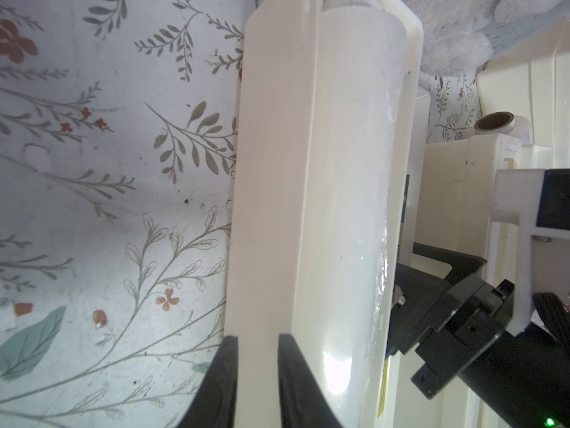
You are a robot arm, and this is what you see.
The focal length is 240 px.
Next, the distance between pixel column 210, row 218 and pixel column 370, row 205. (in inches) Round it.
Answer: 4 inches.
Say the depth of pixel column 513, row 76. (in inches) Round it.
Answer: 14 inches.
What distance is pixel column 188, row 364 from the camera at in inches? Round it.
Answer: 6 inches.
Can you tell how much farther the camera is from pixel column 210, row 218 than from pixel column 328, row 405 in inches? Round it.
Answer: 3 inches.
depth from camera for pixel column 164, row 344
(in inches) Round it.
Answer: 5 inches.
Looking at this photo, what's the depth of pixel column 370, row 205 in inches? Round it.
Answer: 4 inches.
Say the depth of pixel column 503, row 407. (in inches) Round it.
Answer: 6 inches.
